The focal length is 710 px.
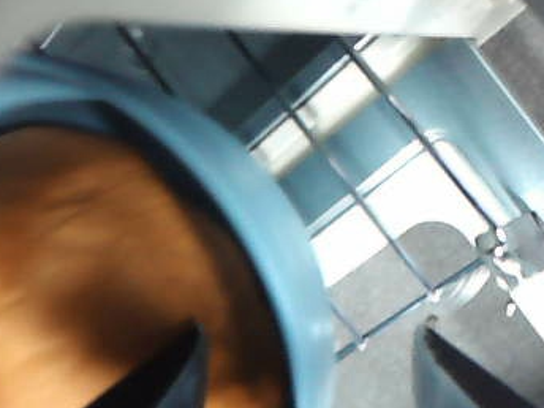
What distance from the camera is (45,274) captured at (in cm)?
13.1

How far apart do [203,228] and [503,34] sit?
0.428 ft

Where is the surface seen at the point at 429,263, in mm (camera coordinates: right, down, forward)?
(54, 20, 242)

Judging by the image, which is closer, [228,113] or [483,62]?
[483,62]

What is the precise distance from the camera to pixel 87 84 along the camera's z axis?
12.6 cm

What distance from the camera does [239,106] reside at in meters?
0.21

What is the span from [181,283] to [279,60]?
0.09m

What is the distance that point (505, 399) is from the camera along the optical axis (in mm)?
100

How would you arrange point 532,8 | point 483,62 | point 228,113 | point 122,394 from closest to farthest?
point 532,8, point 122,394, point 483,62, point 228,113

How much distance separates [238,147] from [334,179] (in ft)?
0.25

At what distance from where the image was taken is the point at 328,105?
0.20 metres

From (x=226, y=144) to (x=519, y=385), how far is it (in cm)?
15.6

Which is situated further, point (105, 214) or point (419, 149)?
point (419, 149)

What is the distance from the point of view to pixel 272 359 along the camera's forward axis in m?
0.14

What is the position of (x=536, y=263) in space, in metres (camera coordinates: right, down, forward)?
(0.069, 0.015, 0.181)

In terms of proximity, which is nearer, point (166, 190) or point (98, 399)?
point (98, 399)

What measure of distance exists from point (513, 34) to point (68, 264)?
0.15 metres

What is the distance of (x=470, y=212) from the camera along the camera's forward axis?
195mm

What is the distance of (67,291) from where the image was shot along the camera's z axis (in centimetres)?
13.1

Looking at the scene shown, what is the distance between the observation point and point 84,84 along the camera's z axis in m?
0.13

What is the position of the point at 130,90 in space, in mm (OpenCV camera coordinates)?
(-24, -20, 125)

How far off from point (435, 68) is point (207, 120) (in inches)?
3.15

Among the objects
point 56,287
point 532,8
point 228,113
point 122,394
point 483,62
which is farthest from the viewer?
point 228,113
